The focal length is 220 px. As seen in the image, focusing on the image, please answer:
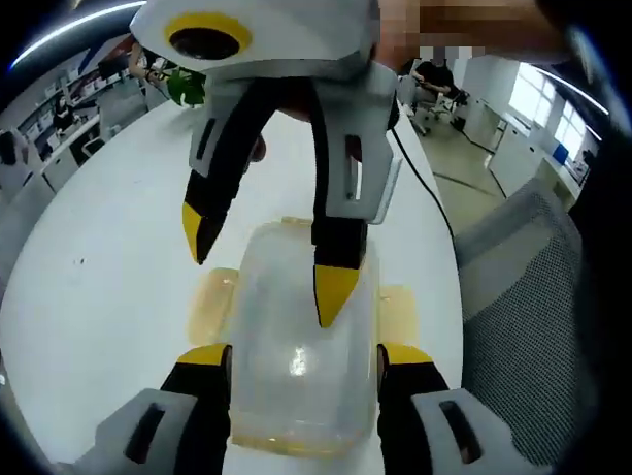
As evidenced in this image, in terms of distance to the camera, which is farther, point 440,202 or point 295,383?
point 440,202

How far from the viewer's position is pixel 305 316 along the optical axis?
0.187 meters

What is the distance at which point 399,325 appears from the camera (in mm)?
205

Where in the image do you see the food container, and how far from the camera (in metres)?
(298, 339), 0.177 metres

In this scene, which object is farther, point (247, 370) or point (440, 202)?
point (440, 202)

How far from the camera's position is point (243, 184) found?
0.332 metres

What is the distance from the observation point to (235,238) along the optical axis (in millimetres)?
265

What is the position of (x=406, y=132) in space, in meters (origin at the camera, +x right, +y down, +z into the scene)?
(0.248, -0.288, 0.514)

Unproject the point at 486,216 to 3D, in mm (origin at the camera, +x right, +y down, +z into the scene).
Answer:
(247, -32, 245)

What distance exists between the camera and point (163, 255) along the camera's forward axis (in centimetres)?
24.1

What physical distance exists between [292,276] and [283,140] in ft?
1.084

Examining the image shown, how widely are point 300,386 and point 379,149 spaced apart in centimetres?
18.2

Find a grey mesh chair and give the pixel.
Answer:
(528, 293)

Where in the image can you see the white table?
(105, 273)

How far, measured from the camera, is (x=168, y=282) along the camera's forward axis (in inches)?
8.61

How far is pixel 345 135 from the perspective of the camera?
3.09 inches

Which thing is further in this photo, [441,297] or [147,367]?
[441,297]

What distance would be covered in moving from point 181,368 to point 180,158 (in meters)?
0.463

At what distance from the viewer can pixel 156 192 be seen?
322 mm

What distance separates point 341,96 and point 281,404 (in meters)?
0.211
